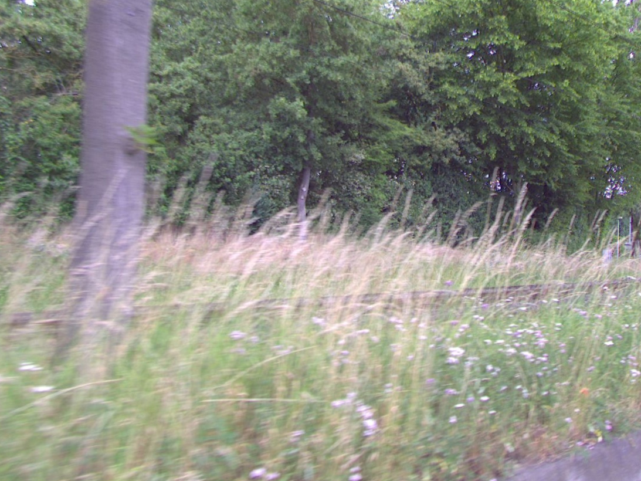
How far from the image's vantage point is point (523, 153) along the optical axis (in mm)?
25136

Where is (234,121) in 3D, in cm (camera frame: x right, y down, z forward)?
(-262, -363, 1889)

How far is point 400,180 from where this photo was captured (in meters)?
22.9

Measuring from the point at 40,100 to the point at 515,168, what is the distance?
61.3 ft

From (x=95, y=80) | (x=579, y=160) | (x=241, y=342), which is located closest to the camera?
(x=95, y=80)

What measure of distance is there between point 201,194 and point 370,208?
21.9 ft

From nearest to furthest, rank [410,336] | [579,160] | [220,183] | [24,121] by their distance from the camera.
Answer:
[410,336]
[24,121]
[220,183]
[579,160]

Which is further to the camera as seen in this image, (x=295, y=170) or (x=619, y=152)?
(x=619, y=152)

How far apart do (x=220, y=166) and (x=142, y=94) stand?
1454 cm

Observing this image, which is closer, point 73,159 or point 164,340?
point 164,340

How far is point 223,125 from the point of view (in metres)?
19.0

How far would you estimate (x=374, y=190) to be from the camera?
2173cm

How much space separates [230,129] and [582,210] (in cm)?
2381

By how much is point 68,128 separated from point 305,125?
6653mm

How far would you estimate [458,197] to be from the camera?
2493 centimetres

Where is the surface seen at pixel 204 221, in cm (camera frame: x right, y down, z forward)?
(-347, -55, 1830)

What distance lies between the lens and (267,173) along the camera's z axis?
63.4 ft

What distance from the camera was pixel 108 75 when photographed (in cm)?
336

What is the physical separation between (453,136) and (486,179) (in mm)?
3833

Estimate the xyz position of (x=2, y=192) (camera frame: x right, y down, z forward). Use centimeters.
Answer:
(-781, -115, 1563)

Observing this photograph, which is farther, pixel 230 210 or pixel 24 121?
pixel 230 210

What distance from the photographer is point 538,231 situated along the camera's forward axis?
2944 centimetres

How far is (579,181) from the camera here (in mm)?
29655
